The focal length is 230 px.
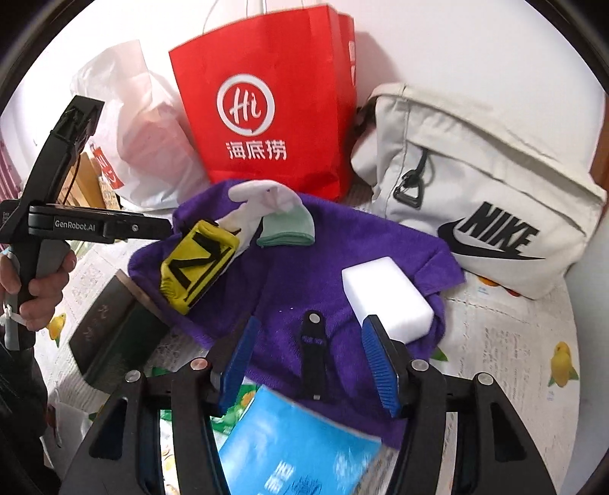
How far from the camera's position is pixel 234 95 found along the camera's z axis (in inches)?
8.88

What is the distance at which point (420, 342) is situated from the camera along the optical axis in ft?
0.548

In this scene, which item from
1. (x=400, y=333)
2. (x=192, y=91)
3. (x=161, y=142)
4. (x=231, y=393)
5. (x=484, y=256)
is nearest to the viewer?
(x=231, y=393)

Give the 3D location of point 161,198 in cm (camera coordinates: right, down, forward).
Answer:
(-25.4, -10.4, 33.4)

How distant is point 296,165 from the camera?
283mm

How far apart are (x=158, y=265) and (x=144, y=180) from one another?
0.158 meters

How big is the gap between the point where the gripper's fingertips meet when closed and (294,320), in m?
0.092

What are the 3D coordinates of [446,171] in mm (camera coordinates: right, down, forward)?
(132, -84, 188)

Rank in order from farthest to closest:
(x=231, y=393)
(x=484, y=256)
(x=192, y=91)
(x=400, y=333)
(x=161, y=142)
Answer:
1. (x=161, y=142)
2. (x=192, y=91)
3. (x=484, y=256)
4. (x=400, y=333)
5. (x=231, y=393)

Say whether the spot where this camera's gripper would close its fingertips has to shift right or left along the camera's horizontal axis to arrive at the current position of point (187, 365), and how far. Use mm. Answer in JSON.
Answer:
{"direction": "left", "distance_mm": 45}

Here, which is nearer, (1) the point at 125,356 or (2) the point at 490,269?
(1) the point at 125,356

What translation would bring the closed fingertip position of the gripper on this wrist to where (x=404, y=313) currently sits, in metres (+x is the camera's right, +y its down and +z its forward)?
(0.068, 0.003, 0.029)

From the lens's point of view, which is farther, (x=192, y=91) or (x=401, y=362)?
(x=192, y=91)

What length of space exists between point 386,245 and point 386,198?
0.052m

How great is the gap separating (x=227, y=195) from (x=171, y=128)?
16.5 cm

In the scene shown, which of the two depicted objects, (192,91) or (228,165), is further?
(228,165)

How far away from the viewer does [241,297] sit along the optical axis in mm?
238

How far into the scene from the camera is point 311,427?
0.113 m

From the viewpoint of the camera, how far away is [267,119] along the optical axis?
243mm

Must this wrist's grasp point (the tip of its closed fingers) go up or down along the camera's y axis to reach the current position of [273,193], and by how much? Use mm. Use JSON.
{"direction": "up", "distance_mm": 108}

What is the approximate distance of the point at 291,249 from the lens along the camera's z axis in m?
0.278

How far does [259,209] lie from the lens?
0.867ft

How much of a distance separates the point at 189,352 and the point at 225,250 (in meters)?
0.117

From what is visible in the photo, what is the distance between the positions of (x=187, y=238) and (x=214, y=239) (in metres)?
0.044

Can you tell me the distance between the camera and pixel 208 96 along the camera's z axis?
0.232m

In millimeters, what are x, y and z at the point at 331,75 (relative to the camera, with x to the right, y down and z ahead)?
(23, -190, 188)

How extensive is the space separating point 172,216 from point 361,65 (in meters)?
0.348
